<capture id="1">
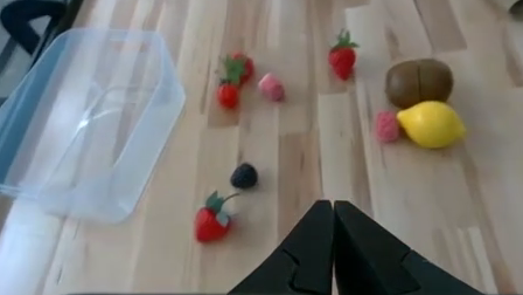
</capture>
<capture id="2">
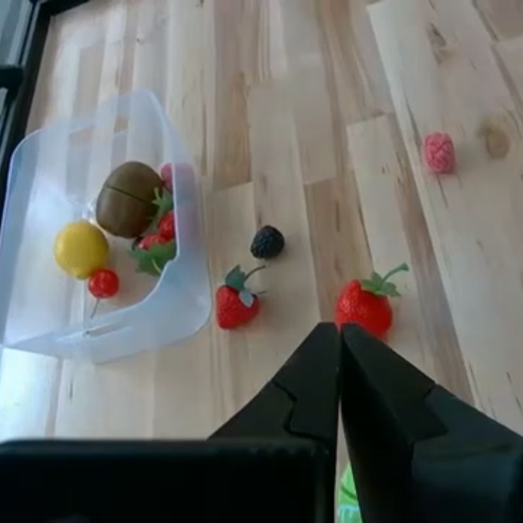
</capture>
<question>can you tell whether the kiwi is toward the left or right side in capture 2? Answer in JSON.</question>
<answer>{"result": "left"}</answer>
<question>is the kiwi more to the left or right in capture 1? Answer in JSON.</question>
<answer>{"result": "right"}</answer>
